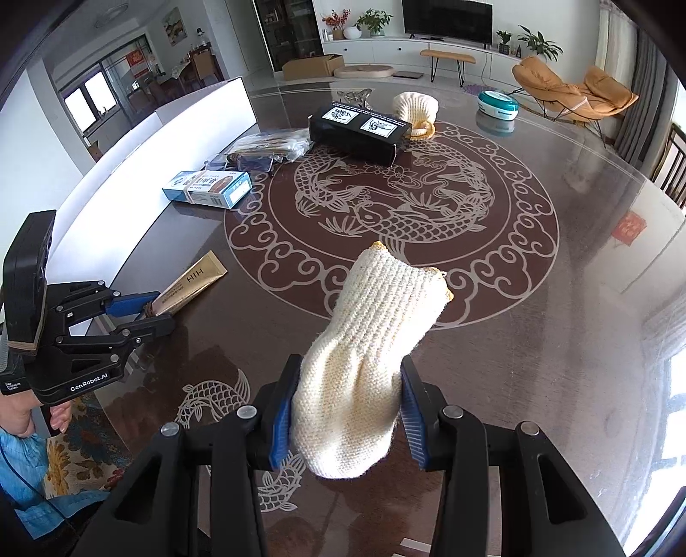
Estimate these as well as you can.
**Question:** What distance is there between the surface at (488,191) and the surface at (313,365)?
**Answer:** Approximately 0.235 meters.

**Question:** What distance is there between the surface at (406,259) and the surface at (373,483)?
**Answer:** Approximately 0.157 meters.

**Question:** What distance is there between the surface at (271,359) and the surface at (467,117)?
**Answer:** Approximately 0.424 meters.

**Question:** Does the gap between the lens and the surface at (408,109) exceed 0.6 meters? Yes or no?
**Answer:** No.

